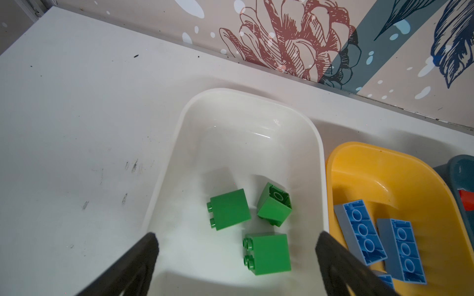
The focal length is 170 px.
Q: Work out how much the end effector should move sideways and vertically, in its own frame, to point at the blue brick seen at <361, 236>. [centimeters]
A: 15.6 centimeters to the right; 9.9 centimeters down
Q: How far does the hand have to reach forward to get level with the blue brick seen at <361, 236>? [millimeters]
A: approximately 72 millimeters
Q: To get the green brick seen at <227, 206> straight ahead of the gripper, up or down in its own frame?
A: down
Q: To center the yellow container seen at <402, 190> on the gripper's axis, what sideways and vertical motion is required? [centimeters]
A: 23.9 centimeters to the right; 7.3 centimeters down
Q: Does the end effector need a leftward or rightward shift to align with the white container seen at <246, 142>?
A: right
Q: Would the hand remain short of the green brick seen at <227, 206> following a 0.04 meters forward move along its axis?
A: yes
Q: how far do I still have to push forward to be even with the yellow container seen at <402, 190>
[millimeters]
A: approximately 120 millimeters
